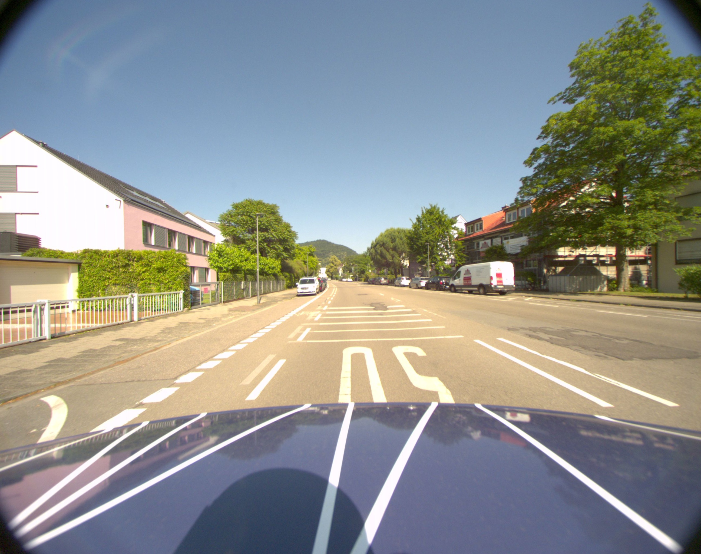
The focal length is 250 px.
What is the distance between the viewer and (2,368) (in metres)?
4.92

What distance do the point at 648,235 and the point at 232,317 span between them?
2290 cm

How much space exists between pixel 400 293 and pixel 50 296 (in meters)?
21.6

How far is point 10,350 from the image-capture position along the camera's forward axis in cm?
573

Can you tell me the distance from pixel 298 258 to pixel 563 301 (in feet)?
138

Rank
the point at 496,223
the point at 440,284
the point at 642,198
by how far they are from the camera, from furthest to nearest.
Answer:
the point at 496,223 > the point at 440,284 > the point at 642,198

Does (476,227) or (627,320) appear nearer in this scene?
(627,320)

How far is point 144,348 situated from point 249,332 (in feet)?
8.51

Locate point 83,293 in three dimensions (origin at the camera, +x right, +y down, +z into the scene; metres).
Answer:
(-12.71, 0.66, 11.64)

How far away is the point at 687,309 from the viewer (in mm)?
10170

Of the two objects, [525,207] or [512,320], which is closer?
[512,320]

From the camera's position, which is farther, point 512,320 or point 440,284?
point 440,284

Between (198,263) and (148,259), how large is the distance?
46.1 feet

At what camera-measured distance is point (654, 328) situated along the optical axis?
702 cm

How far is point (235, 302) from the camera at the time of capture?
1699 centimetres

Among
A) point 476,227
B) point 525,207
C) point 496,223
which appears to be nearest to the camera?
point 525,207

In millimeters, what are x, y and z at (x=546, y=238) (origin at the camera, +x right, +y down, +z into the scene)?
(15578, -3335, 19731)

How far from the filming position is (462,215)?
46811 mm

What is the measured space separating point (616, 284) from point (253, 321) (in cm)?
2433

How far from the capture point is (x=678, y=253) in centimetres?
1611

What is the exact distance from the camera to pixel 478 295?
19.0m

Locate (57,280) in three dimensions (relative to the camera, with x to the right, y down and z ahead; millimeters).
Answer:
(-13148, 44, 11008)

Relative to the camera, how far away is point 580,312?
33.4 feet
